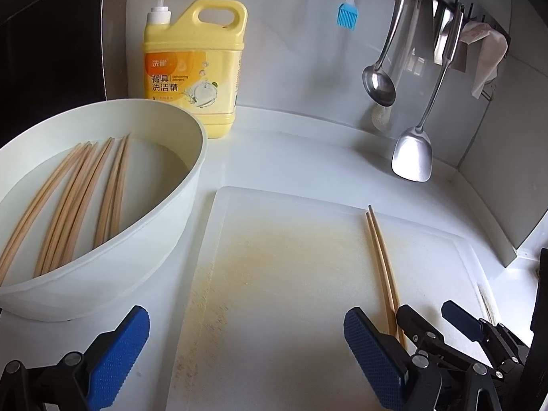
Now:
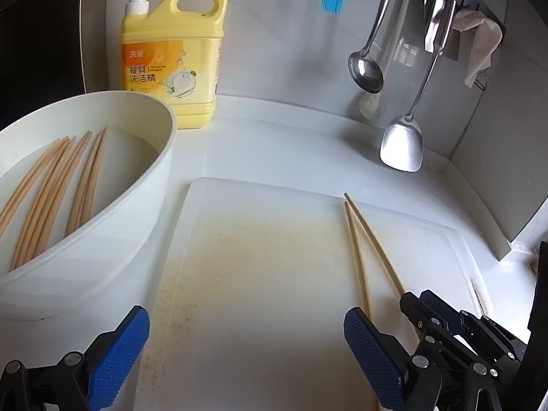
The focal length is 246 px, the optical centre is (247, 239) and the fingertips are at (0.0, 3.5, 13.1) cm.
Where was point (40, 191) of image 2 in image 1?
[64, 194]
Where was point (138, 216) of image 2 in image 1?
[175, 223]
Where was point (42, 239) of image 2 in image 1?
[70, 241]
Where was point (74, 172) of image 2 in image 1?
[99, 177]
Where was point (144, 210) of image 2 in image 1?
[178, 216]
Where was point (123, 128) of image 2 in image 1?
[147, 136]
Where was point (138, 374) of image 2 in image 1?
[171, 373]
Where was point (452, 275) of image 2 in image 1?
[460, 282]
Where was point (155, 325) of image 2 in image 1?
[188, 326]
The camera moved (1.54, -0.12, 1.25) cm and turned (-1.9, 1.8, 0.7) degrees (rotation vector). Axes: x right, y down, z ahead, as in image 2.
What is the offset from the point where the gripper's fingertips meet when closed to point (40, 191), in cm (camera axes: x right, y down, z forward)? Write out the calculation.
In image 1: (64, 194)
Lens distortion: too large to triangulate
Estimated depth ≈ 17.9 cm
Right of the camera ≈ -21.1 cm
Down from the camera ≈ -4.9 cm
Offset = (right, down, depth) - fingertips = (-21.1, -4.9, 17.9) - (0.0, 3.5, 13.1) = (-21.1, -8.4, 4.8) cm
Would the fingertips close on that exact spot? no
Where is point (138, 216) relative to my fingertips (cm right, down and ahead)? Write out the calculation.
In image 1: (175, 223)
Lens distortion: too large to triangulate
Estimated depth ≈ 14.6 cm
Right of the camera ≈ -7.0 cm
Down from the camera ≈ -1.5 cm
Offset = (right, down, depth) - fingertips = (-7.0, -1.5, 14.6) - (0.0, 3.5, 13.1) = (-7.0, -5.0, 1.5) cm
Would the fingertips close on that exact spot? no
